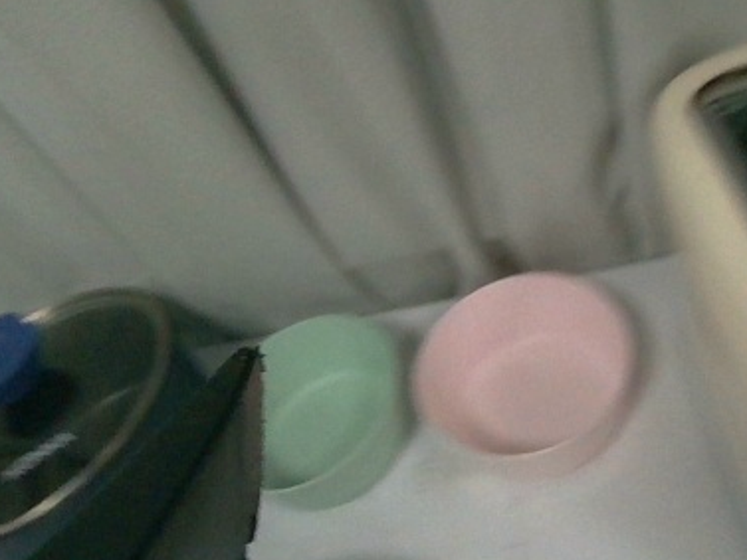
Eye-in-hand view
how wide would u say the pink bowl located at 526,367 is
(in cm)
11.2 cm
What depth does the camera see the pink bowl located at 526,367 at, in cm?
45.1 cm
